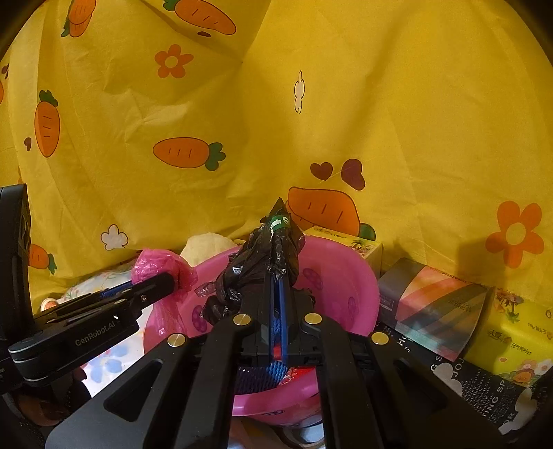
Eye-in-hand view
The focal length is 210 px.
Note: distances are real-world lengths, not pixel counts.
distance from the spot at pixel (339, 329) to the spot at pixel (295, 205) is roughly 33.9 cm
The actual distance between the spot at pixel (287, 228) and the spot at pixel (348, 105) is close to 20.8 cm.
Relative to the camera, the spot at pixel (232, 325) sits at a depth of 7.6 cm.
